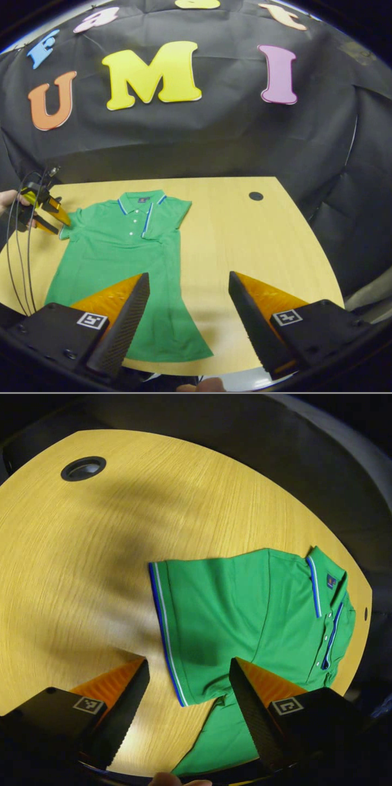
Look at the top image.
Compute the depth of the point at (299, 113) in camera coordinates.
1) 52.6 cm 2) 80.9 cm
1

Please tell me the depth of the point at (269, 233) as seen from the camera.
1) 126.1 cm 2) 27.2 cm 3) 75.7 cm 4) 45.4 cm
4

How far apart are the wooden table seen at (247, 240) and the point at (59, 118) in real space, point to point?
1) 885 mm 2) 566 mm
1

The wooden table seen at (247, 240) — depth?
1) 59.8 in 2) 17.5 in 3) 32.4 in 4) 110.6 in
2

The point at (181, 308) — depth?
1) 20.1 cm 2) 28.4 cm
2

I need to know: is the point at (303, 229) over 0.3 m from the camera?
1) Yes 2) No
1

